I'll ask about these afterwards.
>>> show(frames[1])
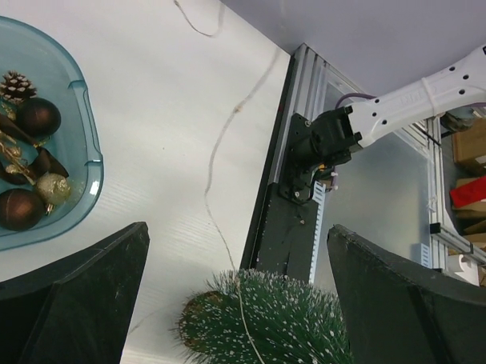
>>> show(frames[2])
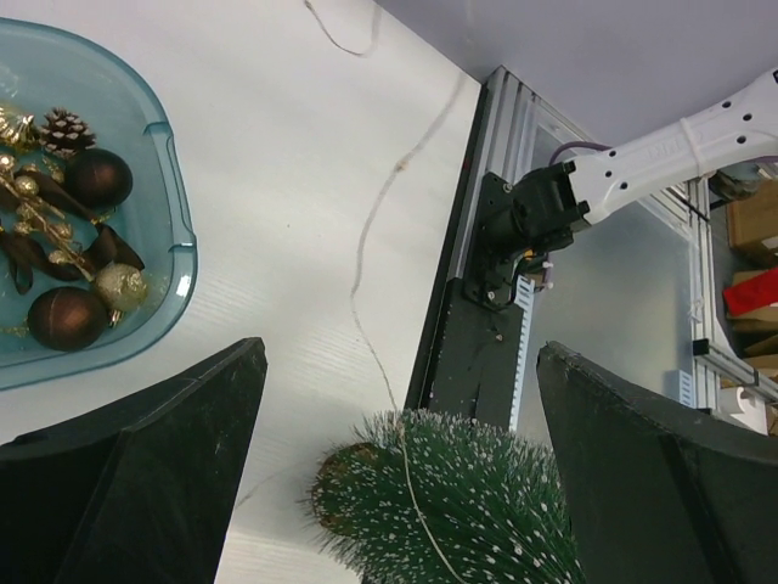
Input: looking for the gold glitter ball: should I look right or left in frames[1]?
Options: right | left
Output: left
